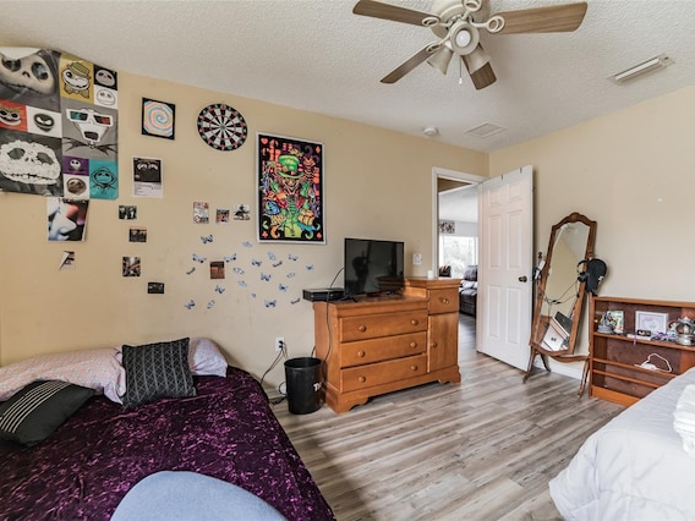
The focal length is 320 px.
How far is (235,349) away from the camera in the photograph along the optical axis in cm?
265

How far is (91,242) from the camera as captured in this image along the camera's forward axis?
2245 mm

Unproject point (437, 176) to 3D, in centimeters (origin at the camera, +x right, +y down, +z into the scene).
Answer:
(106, -98, 363)

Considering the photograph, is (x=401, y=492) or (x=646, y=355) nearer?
(x=401, y=492)

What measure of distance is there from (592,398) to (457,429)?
144cm

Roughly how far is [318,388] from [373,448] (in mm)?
723

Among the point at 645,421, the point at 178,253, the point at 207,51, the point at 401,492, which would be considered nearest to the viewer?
the point at 645,421

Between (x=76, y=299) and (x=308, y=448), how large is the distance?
6.01 ft

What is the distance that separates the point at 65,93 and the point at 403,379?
322 cm

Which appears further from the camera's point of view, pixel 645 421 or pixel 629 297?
pixel 629 297

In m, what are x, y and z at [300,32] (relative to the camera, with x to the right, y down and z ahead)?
(-0.27, -1.34, 1.88)

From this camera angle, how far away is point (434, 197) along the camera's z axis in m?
3.57

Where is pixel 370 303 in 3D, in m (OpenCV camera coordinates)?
(0.19, 0.35, 2.56)

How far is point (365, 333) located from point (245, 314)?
101 cm

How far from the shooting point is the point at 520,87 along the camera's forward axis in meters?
2.41

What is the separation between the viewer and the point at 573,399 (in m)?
2.62

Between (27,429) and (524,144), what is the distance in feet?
15.0

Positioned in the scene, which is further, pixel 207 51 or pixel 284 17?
pixel 207 51

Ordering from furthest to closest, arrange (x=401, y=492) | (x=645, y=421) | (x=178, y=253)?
1. (x=178, y=253)
2. (x=401, y=492)
3. (x=645, y=421)

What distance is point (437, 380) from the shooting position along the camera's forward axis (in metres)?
3.02

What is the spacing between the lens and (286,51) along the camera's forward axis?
2059mm

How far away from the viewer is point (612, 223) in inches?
112

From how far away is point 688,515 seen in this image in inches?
30.9
